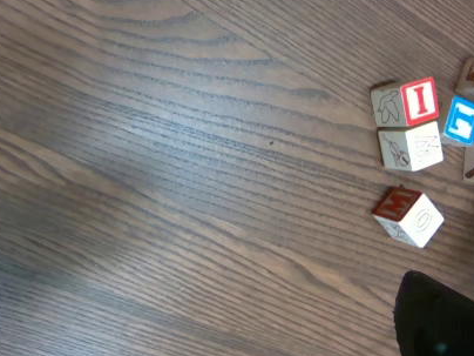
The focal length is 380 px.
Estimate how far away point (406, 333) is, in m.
0.083
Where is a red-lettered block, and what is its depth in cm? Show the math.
Position in the image: (406, 214)
Opposite edges: (392, 236), (424, 195)
Apparent size = √((424 - 392)² + (236 - 195)²) = 52 px
Physical size ≈ 4.1 cm
Distance from the camera = focal length × physical size / apparent size = 380 × 4.1 / 52 = 30.0 cm
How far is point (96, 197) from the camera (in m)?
0.244
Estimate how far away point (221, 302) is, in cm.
27.3
